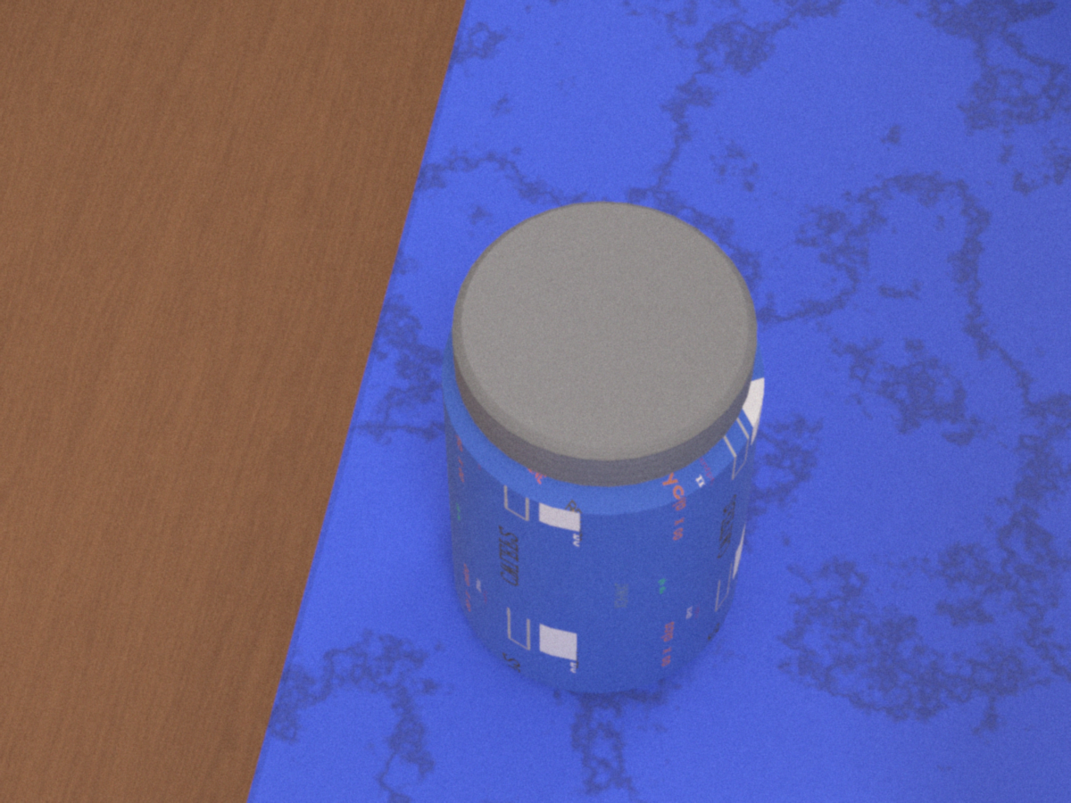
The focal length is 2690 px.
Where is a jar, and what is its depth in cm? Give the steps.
Location: (600, 443)
Opposite edges: (446, 447), (755, 447)
Span in pixels = 755 − 446 = 309 px
Real span ≈ 6.5 cm
Distance = focal length × real span / span in pixels = 2690 × 6.5 / 309 = 56.6 cm
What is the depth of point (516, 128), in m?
0.715
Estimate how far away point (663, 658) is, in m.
0.617
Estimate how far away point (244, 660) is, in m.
1.674
